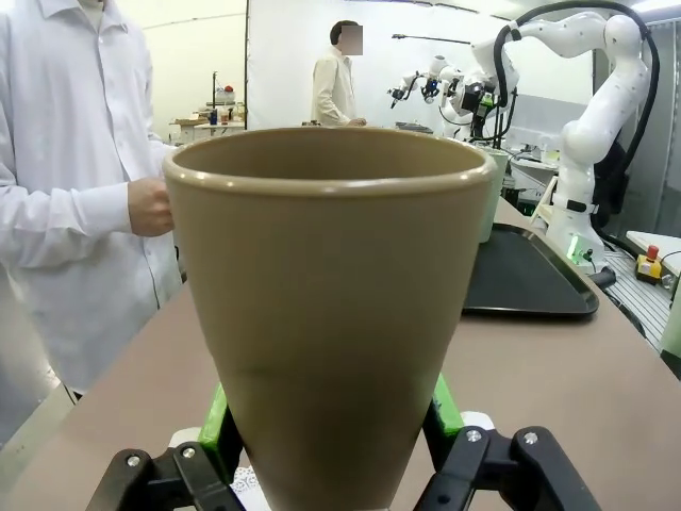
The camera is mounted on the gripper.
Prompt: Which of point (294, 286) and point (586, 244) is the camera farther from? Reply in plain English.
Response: From the camera's viewpoint, the farther of point (294, 286) and point (586, 244) is point (586, 244).

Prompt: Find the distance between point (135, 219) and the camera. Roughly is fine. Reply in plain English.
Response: As far as I can tell, point (135, 219) is 47 centimetres from the camera.

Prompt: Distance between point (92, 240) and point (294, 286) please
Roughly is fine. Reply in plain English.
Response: The Euclidean distance from point (92, 240) to point (294, 286) measures 51 centimetres.

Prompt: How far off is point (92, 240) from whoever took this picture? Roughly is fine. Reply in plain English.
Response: The photo places point (92, 240) at a depth of 46 centimetres.

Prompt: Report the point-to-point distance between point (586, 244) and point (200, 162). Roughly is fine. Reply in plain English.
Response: A string stretched from point (586, 244) to point (200, 162) would measure 107 centimetres.

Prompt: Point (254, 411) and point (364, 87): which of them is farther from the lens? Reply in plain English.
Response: Of point (254, 411) and point (364, 87), the camera is farther from point (364, 87).

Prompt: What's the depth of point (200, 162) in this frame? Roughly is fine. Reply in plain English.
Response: From the lens, point (200, 162) is about 9 centimetres away.

